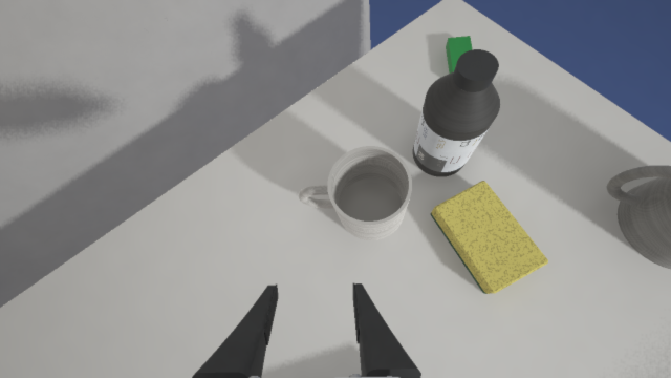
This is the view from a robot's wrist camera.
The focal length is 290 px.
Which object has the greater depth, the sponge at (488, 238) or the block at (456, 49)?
The block is the farther one.
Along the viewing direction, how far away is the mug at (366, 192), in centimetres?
Around 34.8 cm.
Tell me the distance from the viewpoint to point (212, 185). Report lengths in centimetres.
I'd estimate 38.5 cm.
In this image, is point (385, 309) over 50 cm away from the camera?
No.
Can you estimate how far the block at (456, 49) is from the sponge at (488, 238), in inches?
Straight line: 10.0 in.
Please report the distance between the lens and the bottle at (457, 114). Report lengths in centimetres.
Close to 24.4 cm.
